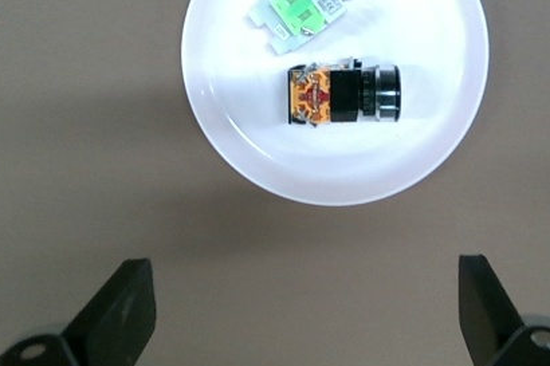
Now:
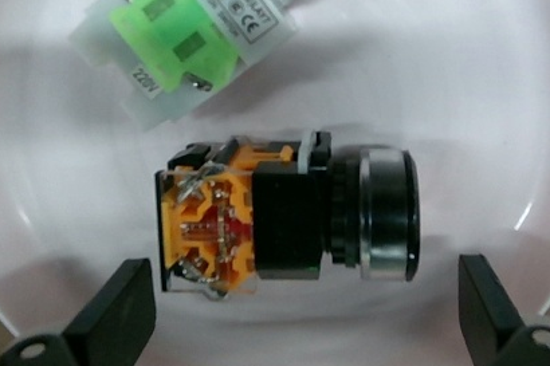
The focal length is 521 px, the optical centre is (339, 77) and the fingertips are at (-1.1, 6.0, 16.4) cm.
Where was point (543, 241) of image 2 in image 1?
[458, 113]
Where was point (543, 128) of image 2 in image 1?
[459, 60]
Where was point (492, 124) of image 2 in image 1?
[436, 57]
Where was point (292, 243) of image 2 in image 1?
[346, 101]
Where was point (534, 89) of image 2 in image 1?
[454, 41]
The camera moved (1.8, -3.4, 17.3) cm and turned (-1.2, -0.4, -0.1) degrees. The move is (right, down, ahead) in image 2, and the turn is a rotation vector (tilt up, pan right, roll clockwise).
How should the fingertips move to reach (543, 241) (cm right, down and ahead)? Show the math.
Same point in image 1: (458, 113)
Lens distortion: small
With the camera's turn undone = (458, 113) rotated by (1.2, 0.4, 0.1) degrees = (462, 102)
Disparity in y = 102 - 241 = -139 px
Pixels from centre = 102 - 77 = 25 px
Depth = (focal length * move down - pixels from centre * move ahead) / disparity = (521 * (-3.4) - 25 * 17.3) / (-139) = (-1771.4 - 432.5) / (-139) = -2203.9 / (-139) = 15.9 cm
Right of the camera = (x - centre x) * depth / focal length = (543 - 339) * 15.9 / 521 = 6.2 cm
Down from the camera = (y - centre y) * depth / focal length = (241 - 77) * 15.9 / 521 = 5.0 cm
From the fingertips = (right, down, depth) - fingertips = (6.2, 5.0, 15.9) - (-1.1, 6.0, 16.4) = (7.3, -1.0, -0.5) cm
Between the fingers? no
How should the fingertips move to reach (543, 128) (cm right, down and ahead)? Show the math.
Same point in image 1: (459, 60)
Lens distortion: small
With the camera's turn undone = (459, 60) rotated by (1.2, 0.4, 0.1) degrees = (463, 49)
Disparity in x = 463 - 543 = -80 px
Pixels from centre = 463 - 339 = 124 px
Depth = (focal length * move right - pixels from centre * move ahead) / disparity = (521 * 1.8 - 124 * 17.3) / (-80) = (937.8 - 2145.2) / (-80) = -1207.4 / (-80) = 15.1 cm
Right of the camera = (x - centre x) * depth / focal length = (543 - 339) * 15.1 / 521 = 5.9 cm
Down from the camera = (y - centre y) * depth / focal length = (128 - 77) * 15.1 / 521 = 1.5 cm
From the fingertips = (right, down, depth) - fingertips = (5.9, 1.5, 15.1) - (-1.1, 6.0, 16.4) = (7.0, -4.5, -1.3) cm
Between the fingers? no
